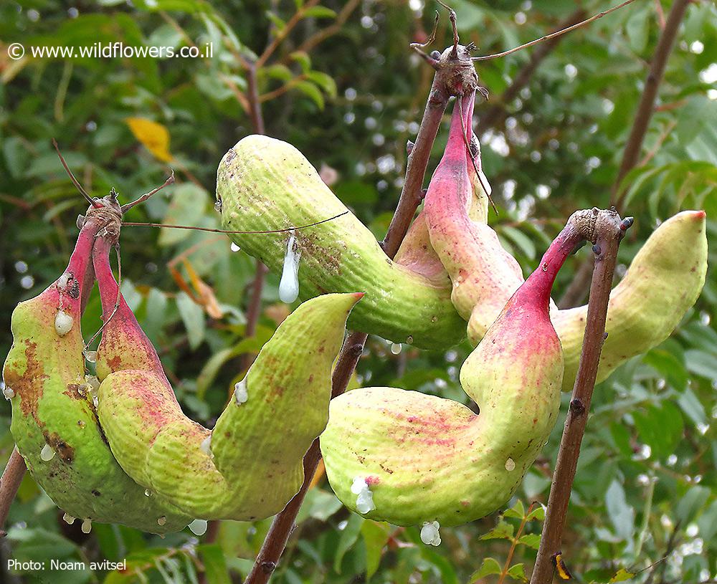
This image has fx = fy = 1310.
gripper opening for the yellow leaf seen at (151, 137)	0.012 m
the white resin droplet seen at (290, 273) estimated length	0.018 m
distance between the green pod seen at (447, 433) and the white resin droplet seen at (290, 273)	0.056 m
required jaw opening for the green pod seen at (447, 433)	0.037 m
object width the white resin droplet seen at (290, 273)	0.004 m
